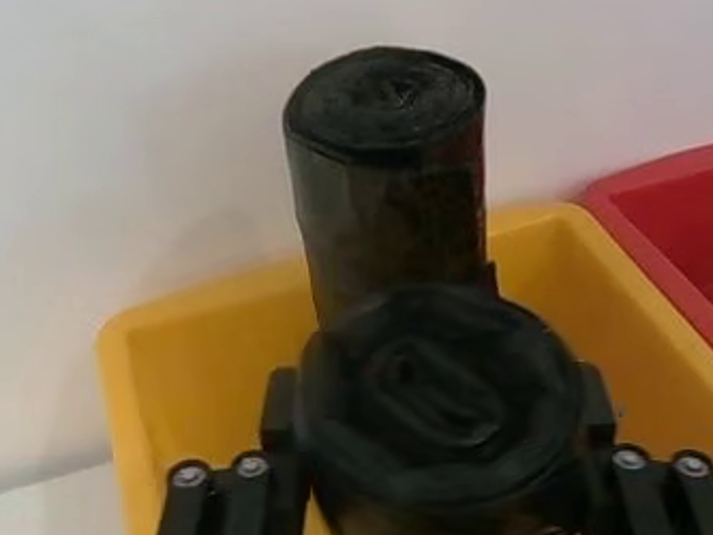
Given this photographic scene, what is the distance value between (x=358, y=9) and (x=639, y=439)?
0.577 ft

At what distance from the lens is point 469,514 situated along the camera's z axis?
124 mm

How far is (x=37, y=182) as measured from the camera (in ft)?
0.858

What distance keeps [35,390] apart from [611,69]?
0.237 metres

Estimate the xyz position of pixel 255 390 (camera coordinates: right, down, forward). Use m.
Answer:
(-0.036, 0.045, 0.305)

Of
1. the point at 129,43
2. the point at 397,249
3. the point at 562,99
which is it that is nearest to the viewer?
the point at 397,249

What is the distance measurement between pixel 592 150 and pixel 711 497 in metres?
0.207

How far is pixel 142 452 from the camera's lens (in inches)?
9.72

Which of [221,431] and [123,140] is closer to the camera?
[123,140]

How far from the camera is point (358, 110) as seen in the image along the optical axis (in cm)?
19.7

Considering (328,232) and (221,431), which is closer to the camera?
(328,232)

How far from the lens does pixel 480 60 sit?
11.30 inches

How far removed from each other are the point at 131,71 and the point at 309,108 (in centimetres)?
7.6

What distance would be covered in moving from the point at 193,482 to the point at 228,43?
148 millimetres

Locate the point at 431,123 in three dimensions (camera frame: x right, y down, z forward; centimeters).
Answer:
(1.7, -3.2, 19.0)

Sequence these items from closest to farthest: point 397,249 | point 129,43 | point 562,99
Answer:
point 397,249 < point 129,43 < point 562,99

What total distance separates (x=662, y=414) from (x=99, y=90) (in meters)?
0.205

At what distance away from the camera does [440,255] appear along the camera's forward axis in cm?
20.0

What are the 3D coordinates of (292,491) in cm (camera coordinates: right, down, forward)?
(-1.1, 4.0, 15.0)

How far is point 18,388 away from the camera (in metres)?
0.304

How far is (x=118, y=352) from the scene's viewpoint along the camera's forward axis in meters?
0.276

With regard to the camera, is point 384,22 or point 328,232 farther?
point 384,22

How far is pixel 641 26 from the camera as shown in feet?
0.971
